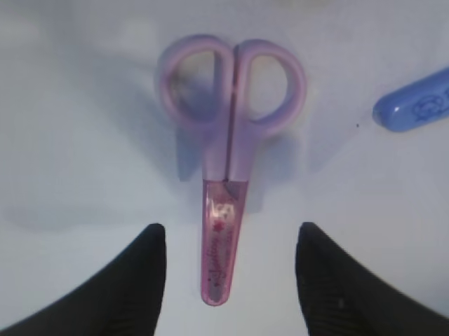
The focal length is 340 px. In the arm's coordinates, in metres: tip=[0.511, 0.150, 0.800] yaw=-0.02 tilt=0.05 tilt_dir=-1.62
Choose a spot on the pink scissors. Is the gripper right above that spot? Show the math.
Pink scissors: pixel (231, 136)
Going straight down, the gripper lands at: (231, 210)
Error right in the picture ≈ -0.001 m
Error up in the picture ≈ 0.033 m
Picture right, in the arm's axes = (cos(yaw), sin(yaw)) = (cos(-0.02), sin(-0.02)) = (1.000, -0.020)
Picture up, in the arm's axes = (-sin(yaw), cos(yaw)) = (0.020, 1.000)
Move = error right × picture right + error up × picture up = -0.001 × (1.000, -0.020) + 0.033 × (0.020, 1.000) = (0.000, 0.033) m
Goal = tip + move = (0.511, 0.150) + (0.000, 0.033) = (0.511, 0.183) m
Distance to move = √(0.000² + 0.033²) = 0.033 m
Lined up (within 0.02 m)? 0.033 ≥ 0.02, so no
